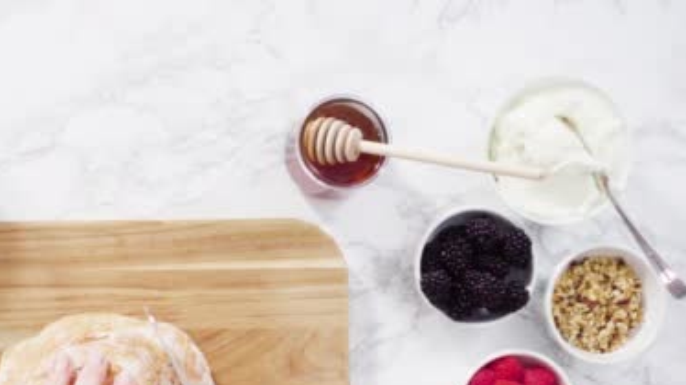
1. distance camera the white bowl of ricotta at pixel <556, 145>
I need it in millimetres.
937 mm
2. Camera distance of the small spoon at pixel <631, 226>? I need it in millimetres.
949 mm
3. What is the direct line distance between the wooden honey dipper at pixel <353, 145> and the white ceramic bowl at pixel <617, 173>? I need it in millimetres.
187 mm
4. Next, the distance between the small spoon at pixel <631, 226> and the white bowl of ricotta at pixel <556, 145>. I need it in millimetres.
78 mm
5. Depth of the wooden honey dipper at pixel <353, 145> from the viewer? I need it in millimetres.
914 mm
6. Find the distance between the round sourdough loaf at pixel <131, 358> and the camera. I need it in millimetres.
889 mm
